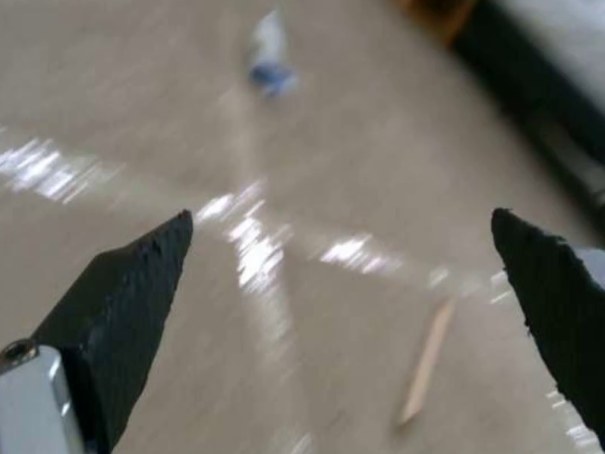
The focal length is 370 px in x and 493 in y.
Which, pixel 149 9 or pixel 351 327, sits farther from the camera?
pixel 149 9

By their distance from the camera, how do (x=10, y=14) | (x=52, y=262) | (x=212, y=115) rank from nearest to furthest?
(x=52, y=262) < (x=10, y=14) < (x=212, y=115)

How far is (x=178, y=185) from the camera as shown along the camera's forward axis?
46.2cm

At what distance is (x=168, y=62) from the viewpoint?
606 mm

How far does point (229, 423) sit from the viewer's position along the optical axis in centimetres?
33.0

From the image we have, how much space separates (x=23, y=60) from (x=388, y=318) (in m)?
0.53

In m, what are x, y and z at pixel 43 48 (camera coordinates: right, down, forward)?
(-0.318, -0.165, 0.463)

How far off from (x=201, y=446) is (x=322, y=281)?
24.9cm

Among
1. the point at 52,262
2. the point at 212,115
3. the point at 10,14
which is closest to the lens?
the point at 52,262

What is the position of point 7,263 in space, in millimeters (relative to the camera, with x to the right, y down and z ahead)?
(-236, 22, 303)

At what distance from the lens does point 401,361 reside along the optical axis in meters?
0.51

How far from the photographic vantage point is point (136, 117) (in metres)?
0.49

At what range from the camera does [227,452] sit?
0.31 m

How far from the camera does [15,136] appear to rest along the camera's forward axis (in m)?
0.37

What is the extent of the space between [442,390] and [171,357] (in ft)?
1.27

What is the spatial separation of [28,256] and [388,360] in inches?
16.07

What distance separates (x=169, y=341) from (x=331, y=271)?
0.25 metres

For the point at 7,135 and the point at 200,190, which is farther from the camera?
the point at 200,190

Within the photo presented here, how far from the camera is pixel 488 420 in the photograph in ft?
1.80

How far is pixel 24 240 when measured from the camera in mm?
321

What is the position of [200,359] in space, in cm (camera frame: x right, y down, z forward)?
(-9.5, 9.2, 34.8)

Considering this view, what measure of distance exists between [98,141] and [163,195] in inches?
3.34

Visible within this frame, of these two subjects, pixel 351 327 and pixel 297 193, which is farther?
pixel 297 193
